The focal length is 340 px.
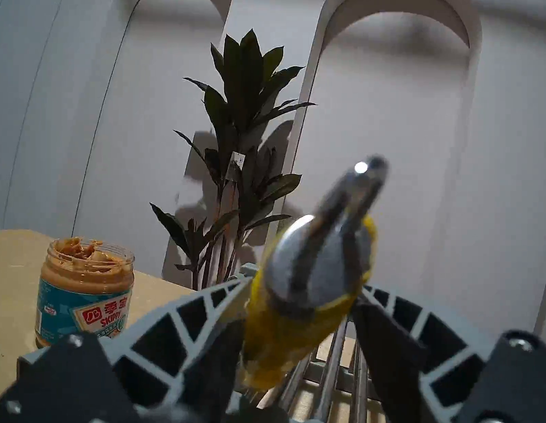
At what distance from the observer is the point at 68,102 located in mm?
1894

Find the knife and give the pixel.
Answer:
[298, 320]

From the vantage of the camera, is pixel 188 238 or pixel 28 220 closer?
pixel 188 238

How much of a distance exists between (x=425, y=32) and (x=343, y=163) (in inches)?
32.83

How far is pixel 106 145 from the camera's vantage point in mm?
2046

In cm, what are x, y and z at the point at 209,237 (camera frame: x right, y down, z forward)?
(-27.2, 11.1, 142.6)

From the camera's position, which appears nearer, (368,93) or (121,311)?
(121,311)

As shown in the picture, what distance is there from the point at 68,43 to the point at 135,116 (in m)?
0.636

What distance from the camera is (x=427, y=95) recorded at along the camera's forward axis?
158.9cm

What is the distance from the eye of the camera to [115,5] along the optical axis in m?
1.868

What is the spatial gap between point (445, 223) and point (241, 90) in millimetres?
1073

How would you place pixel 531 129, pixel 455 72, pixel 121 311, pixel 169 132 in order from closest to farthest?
1. pixel 121 311
2. pixel 531 129
3. pixel 455 72
4. pixel 169 132

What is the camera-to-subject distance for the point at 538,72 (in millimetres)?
1284

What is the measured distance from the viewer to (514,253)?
4.349ft

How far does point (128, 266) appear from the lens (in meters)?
0.292

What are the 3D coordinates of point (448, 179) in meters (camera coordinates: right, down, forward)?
(0.858, -0.152, 1.540)

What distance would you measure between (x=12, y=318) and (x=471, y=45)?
1.976m

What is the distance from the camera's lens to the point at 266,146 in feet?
5.227
